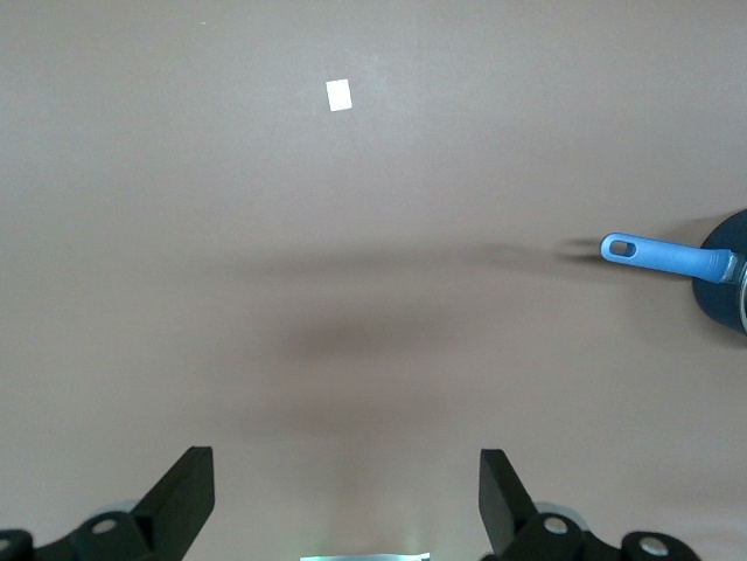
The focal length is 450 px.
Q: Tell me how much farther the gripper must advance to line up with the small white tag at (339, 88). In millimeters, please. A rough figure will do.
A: 357 mm.
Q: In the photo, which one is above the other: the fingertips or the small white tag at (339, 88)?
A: The small white tag at (339, 88).
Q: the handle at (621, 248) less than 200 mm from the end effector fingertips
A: No.
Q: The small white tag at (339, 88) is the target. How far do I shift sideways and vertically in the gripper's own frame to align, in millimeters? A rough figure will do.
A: Left 32 mm, up 250 mm.
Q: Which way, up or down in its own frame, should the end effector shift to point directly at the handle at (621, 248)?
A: Up.
